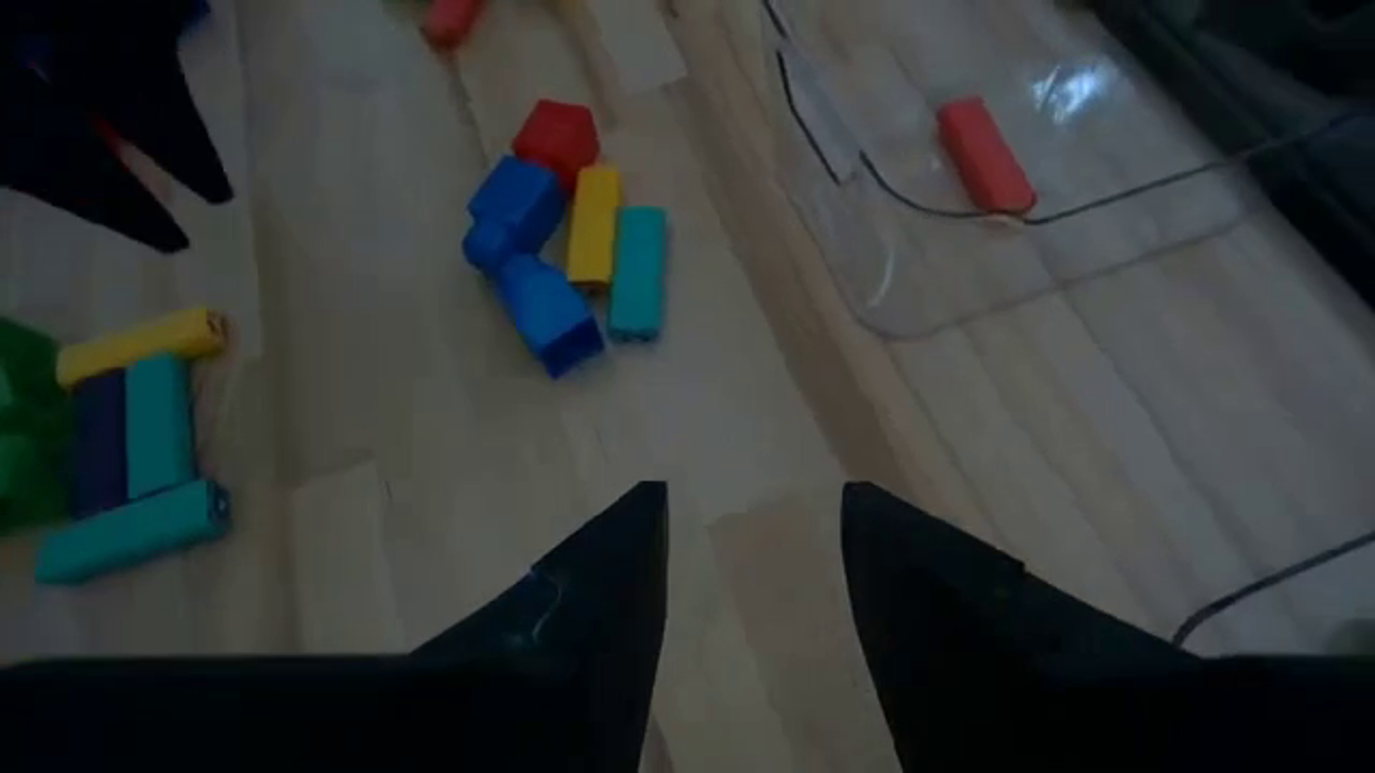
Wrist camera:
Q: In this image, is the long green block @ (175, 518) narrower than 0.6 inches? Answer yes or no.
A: No
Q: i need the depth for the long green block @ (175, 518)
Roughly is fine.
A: 12 inches
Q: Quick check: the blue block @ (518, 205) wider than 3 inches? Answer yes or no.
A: No
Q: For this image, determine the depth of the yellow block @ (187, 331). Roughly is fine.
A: 14 inches
